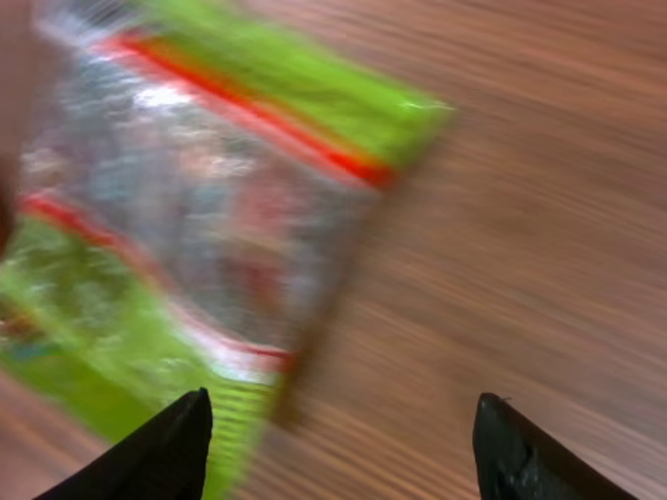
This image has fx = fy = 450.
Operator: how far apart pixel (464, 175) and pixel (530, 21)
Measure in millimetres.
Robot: 45 millimetres.
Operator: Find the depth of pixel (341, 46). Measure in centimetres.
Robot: 14.2 centimetres.
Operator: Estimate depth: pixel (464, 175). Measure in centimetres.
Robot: 13.7 centimetres.
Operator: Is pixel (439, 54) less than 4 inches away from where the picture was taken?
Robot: No.
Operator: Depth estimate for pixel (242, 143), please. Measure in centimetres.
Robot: 13.3 centimetres.
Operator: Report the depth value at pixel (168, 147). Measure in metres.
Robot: 0.142 metres.
